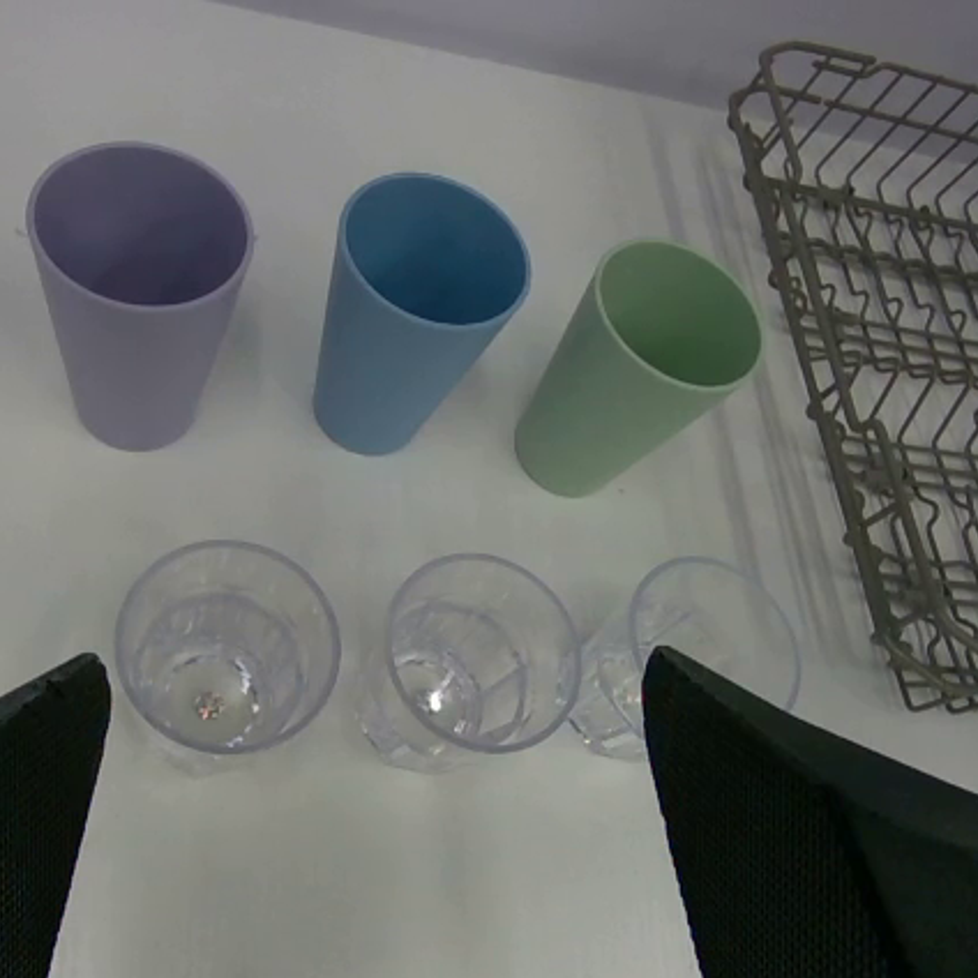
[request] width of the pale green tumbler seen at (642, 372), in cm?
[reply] Roughly 7.4cm
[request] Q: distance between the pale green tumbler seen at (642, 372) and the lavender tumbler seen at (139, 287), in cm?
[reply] Roughly 23.7cm
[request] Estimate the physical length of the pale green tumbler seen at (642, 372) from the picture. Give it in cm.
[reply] Roughly 13.6cm
